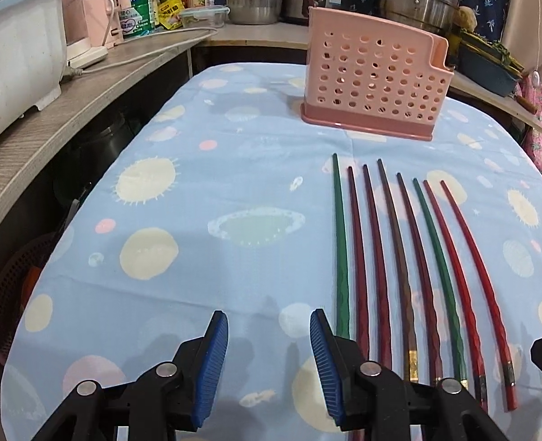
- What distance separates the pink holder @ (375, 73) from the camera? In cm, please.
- around 27.0 cm
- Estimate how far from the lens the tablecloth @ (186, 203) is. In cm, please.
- around 22.8 cm
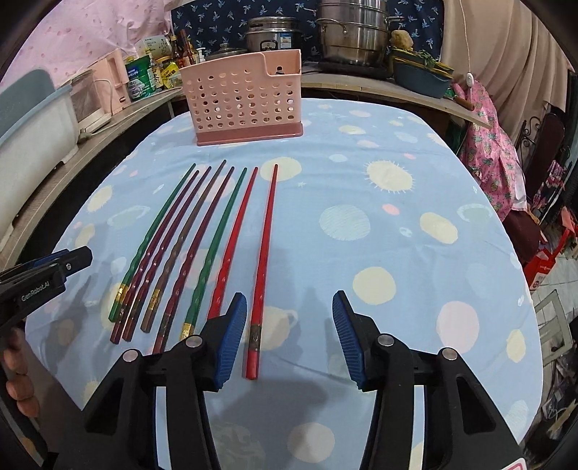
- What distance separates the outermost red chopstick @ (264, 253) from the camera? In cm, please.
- around 19.1 cm
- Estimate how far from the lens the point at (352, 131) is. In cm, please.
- around 34.1 cm
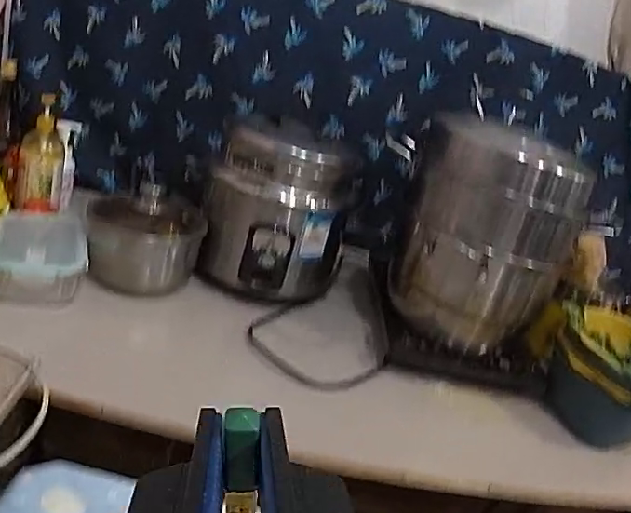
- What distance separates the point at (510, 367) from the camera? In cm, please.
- around 85.5 cm
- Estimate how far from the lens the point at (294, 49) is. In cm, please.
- around 101.8 cm
